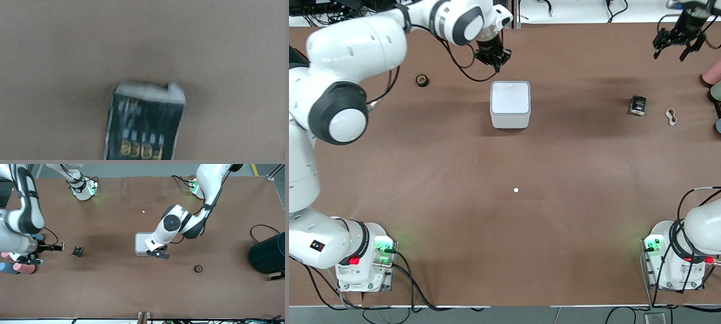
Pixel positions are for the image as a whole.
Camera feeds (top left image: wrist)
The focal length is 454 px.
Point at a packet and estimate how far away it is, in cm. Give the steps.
Location: (143, 135)
Edge pixels: (106, 124), (176, 138)
Size in pixels = √((176 − 106)² + (138 − 124)²) = 71 px
Real size ≈ 5.6 cm
Depth = focal length × real size / size in pixels = 454 × 5.6 / 71 = 35.8 cm
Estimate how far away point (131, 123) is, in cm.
35.3
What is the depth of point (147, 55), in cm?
35.4
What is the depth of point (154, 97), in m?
0.35
